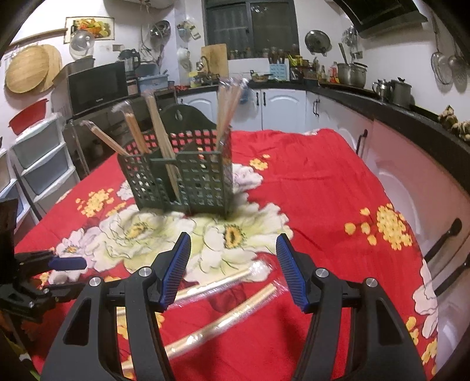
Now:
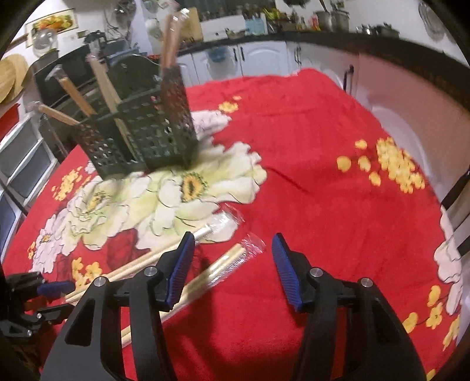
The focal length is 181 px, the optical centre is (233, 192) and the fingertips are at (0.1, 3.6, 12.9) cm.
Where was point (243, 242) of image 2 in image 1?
[274, 283]
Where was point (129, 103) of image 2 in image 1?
[188, 156]
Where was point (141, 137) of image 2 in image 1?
[191, 185]
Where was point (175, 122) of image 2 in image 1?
[223, 180]
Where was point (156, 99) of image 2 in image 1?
[214, 159]
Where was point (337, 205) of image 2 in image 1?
[342, 259]
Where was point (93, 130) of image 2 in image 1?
[143, 166]
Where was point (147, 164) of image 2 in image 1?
[190, 208]
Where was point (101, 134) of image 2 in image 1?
[151, 172]
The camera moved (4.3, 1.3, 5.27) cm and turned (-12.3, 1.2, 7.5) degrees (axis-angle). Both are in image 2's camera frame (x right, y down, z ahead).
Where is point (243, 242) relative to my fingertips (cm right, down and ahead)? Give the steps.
Match in image 1: (274, 283)
Lens distortion: too large to triangulate
Estimated depth ≈ 13.8 cm
Right of the camera ≈ 0.8 cm
Down from the camera ≈ 4.0 cm
Offset = (right, down, depth) - fingertips = (0.8, 4.0, 13.8) - (0.1, 3.6, 12.9) = (0.7, 0.4, 0.9) cm
Is that point where the fingertips would close? maybe
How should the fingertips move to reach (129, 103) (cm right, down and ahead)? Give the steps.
Match in image 1: (188, 156)
Lens distortion: too large to triangulate
Estimated depth ≈ 15.7 cm
Right of the camera ≈ -11.4 cm
Down from the camera ≈ -9.8 cm
Offset = (right, down, depth) - fingertips = (-11.4, -9.8, 15.7) - (0.1, 3.6, 12.9) = (-11.5, -13.4, 2.8) cm
Is that point where the fingertips would close? no
